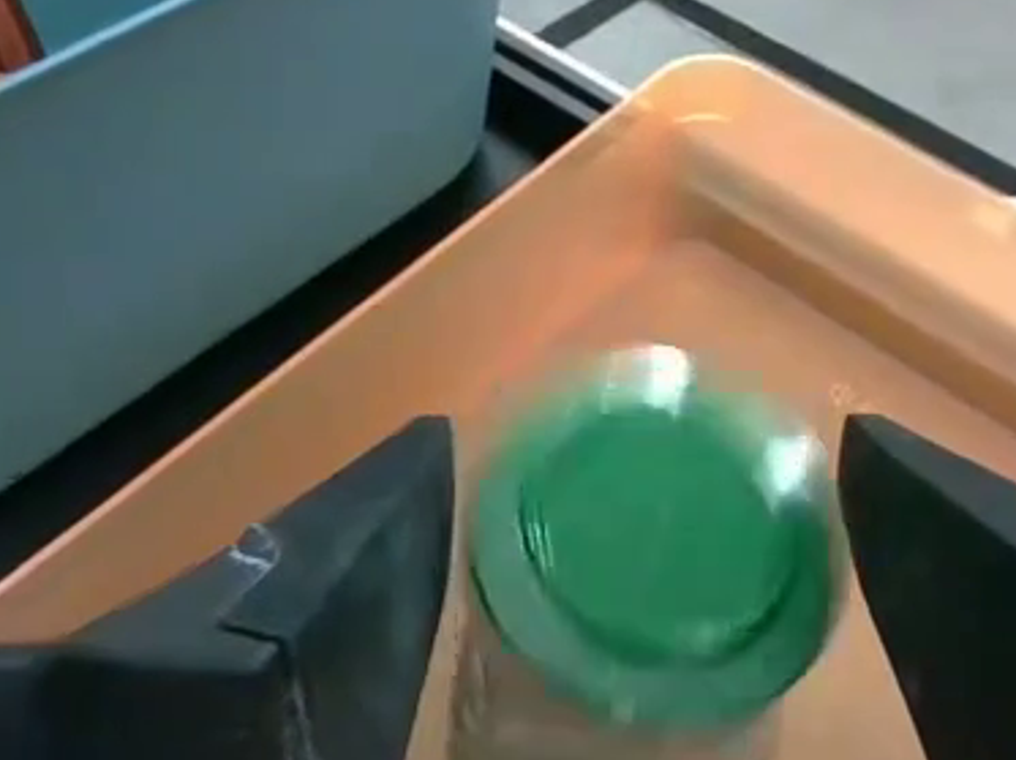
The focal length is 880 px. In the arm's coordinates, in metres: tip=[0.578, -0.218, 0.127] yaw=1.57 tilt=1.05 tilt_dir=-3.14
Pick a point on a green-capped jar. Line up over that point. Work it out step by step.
Green-capped jar: pixel (655, 527)
Going straight down, the gripper lands at: (666, 462)
Offset right in the image ≈ -0.002 m
Offset up in the image ≈ -0.011 m
Image right, in the arm's axes = (cos(yaw), sin(yaw)) = (cos(1.57), sin(1.57)) = (0.001, 1.000)
Image up, in the arm's axes = (-sin(yaw), cos(yaw)) = (-1.000, 0.001)
Move = offset right · image right + offset up · image up = -0.002 · (0.001, 1.000) + (-0.011) · (-1.000, 0.001) = (0.011, -0.002) m
New position = tip + move = (0.578, -0.218) + (0.011, -0.002) = (0.589, -0.220) m
Distance to move = √(0.011² + (-0.002)²) = 0.011 m
Lined up to begin with (within 0.02 m)? 0.011 < 0.02, so yes
